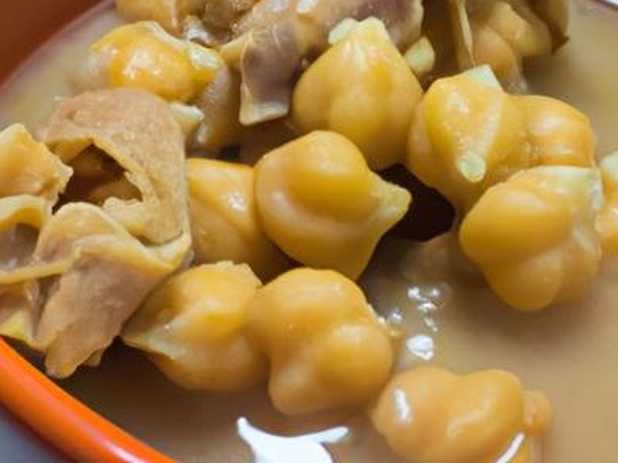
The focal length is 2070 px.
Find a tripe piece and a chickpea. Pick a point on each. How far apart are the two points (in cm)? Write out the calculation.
Tripe piece: at (132, 151), depth ≈ 17.5 cm
Chickpea: at (325, 202), depth ≈ 17.4 cm
Gap across the image ≈ 1.7 cm
Depth gap = 17.5 - 17.4 = 0.1 cm
Distance = √(gap across the image² + depth gap²) = √(1.7² + 0.1²) = 1.7 cm
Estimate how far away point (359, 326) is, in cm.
16.8
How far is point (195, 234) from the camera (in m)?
0.178
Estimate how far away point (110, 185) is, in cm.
17.6
